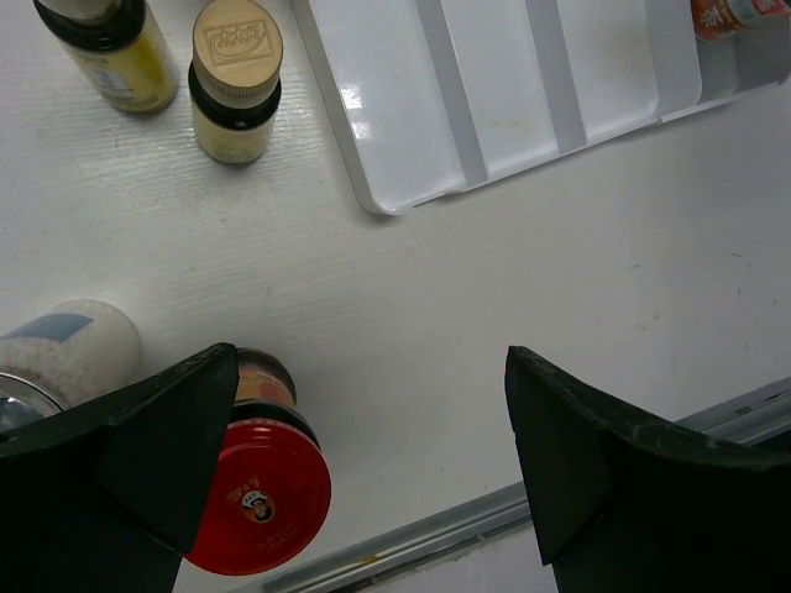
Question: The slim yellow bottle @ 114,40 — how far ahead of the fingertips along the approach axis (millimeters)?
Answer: Close to 106 mm.

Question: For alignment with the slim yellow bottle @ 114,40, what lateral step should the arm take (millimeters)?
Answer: 97 mm left to line up with the slim yellow bottle @ 114,40.

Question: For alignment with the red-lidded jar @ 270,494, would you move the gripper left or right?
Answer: left

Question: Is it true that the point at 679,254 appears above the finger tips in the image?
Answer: Yes.

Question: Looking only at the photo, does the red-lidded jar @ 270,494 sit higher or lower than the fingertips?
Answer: The red-lidded jar @ 270,494 is lower in the photo.

